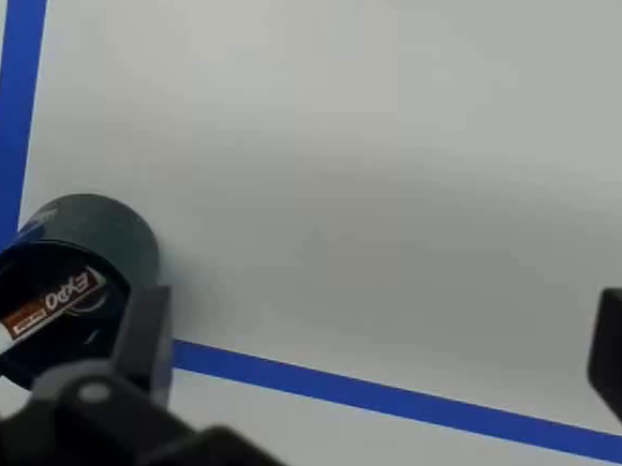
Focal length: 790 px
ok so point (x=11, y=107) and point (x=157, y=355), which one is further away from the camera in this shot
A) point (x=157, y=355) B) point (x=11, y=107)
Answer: B
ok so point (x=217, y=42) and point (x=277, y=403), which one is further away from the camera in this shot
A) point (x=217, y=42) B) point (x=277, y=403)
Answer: B
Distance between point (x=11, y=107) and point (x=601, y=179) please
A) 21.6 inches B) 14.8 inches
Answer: B
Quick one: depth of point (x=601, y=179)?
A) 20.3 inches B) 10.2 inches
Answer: A
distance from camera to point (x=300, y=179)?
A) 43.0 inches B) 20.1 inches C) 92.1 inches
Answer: B
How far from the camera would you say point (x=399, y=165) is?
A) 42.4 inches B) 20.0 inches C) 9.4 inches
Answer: B
